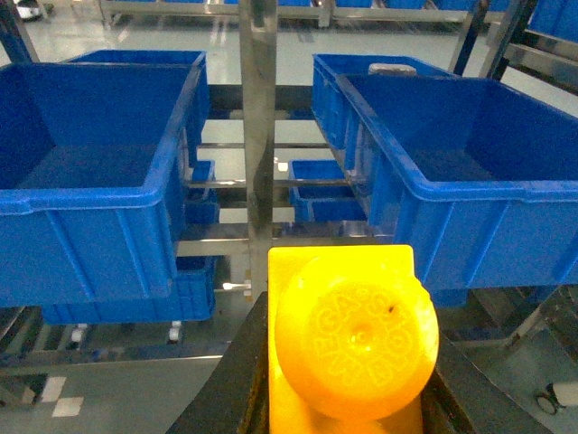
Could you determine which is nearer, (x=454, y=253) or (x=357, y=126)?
(x=454, y=253)

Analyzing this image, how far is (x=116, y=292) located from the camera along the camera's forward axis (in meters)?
0.432

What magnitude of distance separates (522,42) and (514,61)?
0.263ft

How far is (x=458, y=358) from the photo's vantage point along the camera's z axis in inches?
2.77

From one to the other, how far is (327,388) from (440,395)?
0.068ft

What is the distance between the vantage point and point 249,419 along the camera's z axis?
0.063 m

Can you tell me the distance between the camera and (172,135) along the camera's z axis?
0.472 metres

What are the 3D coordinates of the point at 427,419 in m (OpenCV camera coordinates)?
(0.025, 0.038, 0.071)

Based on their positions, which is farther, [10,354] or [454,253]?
[10,354]

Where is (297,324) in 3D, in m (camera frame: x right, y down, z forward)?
(0.000, 0.018, 0.066)

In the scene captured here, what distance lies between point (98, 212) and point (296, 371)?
0.354 metres

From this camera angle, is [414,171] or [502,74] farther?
[502,74]

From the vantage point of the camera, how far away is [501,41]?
1.082 meters

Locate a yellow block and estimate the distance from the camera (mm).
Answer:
(352, 339), 65 mm

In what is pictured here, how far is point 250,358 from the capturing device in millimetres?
67

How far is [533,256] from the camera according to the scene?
0.471 meters

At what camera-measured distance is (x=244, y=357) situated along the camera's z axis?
68mm

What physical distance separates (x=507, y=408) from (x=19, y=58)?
1.354 metres
